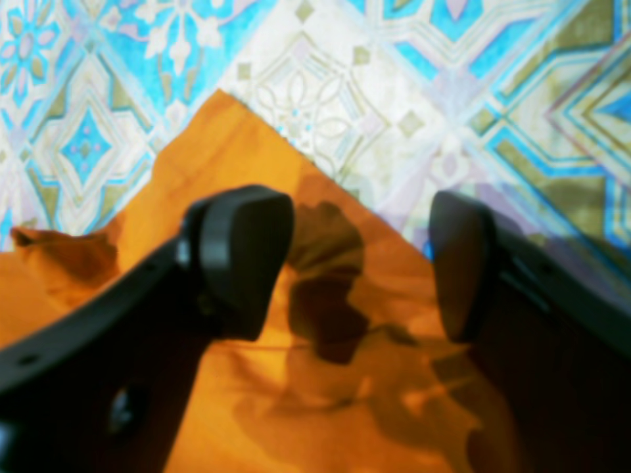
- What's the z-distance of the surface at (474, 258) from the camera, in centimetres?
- 7.9 centimetres.
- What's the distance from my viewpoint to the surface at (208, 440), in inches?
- 6.0 inches.
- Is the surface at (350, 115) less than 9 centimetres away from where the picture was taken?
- No.
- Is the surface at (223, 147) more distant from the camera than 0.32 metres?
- No.
